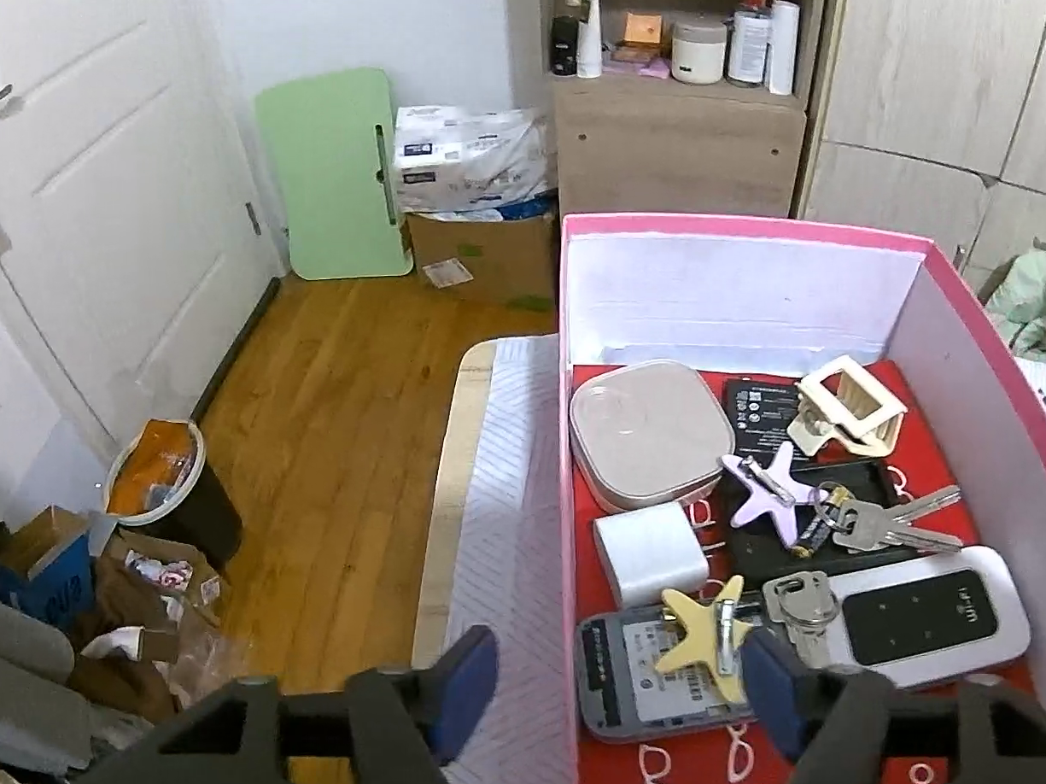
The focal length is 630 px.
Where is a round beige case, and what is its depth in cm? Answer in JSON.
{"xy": [646, 430], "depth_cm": 30.0}
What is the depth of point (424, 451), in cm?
121.4
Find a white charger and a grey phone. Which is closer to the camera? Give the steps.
White charger: pixel (651, 553), depth ≈ 27.0 cm
Grey phone: pixel (646, 686), depth ≈ 24.0 cm
Compare the depths: 24.0 < 27.0
Closer to the camera: grey phone
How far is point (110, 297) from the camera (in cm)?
90.0
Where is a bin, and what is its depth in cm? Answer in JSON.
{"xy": [168, 485], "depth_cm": 87.3}
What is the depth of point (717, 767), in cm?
22.0
